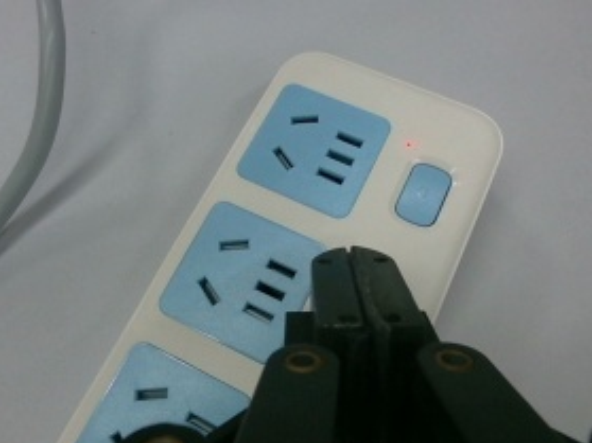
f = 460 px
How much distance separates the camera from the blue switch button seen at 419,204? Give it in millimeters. I'd say 123 millimeters.
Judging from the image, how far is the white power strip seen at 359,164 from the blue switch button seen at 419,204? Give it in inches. About 0.8 inches.
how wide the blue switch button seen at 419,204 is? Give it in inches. Probably around 0.4 inches.
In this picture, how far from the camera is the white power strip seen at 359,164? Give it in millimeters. Depth: 127 millimeters.
